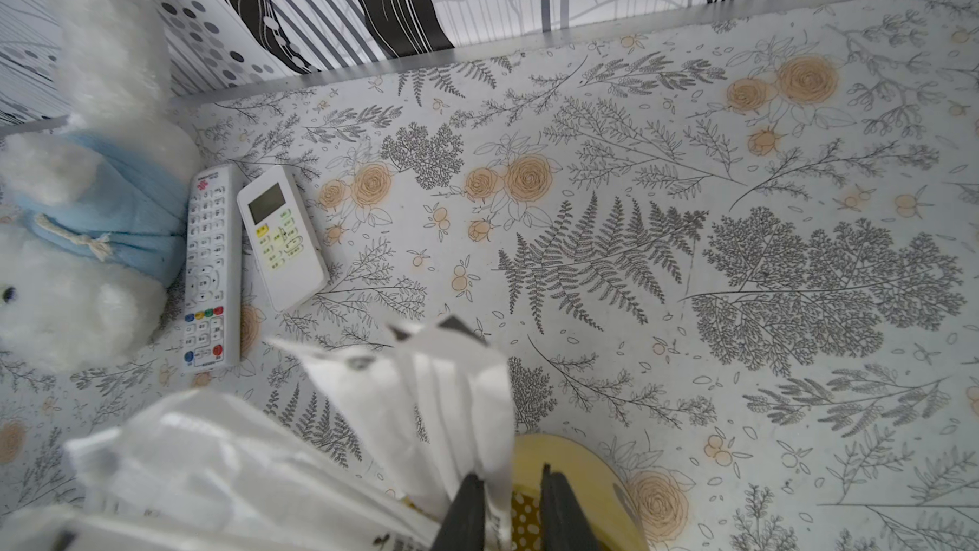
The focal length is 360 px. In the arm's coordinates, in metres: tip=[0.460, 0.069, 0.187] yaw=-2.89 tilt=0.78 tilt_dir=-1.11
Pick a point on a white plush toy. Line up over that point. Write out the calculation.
White plush toy: pixel (90, 264)
Spot straight below the gripper: (515, 493)
Error right in the picture ~ -0.357 m
Error up in the picture ~ 0.117 m
Picture right, in the arm's axes = (cos(yaw), sin(yaw)) = (cos(-2.89), sin(-2.89)) = (-0.969, -0.249)
Picture up, in the arm's axes = (-sin(yaw), cos(yaw)) = (0.249, -0.969)
Move = error right * picture right + error up * picture up = -0.357 * (-0.969, -0.249) + 0.117 * (0.249, -0.969) = (0.375, -0.024) m
Target = tip + move = (0.460, 0.069) + (0.375, -0.024) = (0.835, 0.045) m
Distance to move = sqrt(0.375**2 + (-0.024)**2) = 0.376 m
Already lined up (within 0.02 m)? 0.376 >= 0.02, so no
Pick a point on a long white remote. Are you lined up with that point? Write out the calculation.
Long white remote: pixel (212, 239)
Spot straight below the gripper: (515, 493)
Error right in the picture ~ -0.313 m
Error up in the picture ~ 0.155 m
Picture right, in the arm's axes = (cos(yaw), sin(yaw)) = (cos(-2.89), sin(-2.89)) = (-0.969, -0.249)
Picture up, in the arm's axes = (-sin(yaw), cos(yaw)) = (0.249, -0.969)
Move = error right * picture right + error up * picture up = -0.313 * (-0.969, -0.249) + 0.155 * (0.249, -0.969) = (0.342, -0.072) m
Target = tip + move = (0.460, 0.069) + (0.342, -0.072) = (0.802, -0.003) m
Distance to move = sqrt(0.342**2 + (-0.072)**2) = 0.349 m
Lined up (within 0.02 m)? 0.349 >= 0.02, so no
